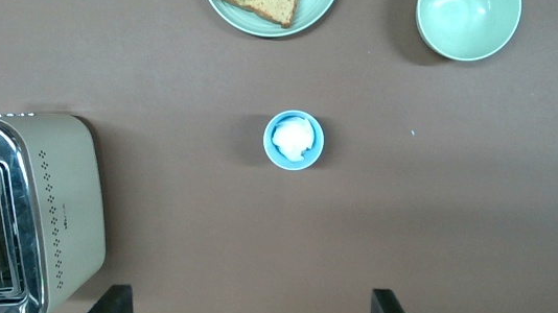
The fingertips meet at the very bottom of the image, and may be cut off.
Prompt: The toaster near (18, 171) — how far ahead of the fingertips along the approach axis?
[A] 20.2 inches
[B] 10.8 inches
[C] 37.6 inches
Response: B

Prompt: Should the TCP slide left or right to align with the toaster near (18, 171)?
[A] left
[B] right
Response: A

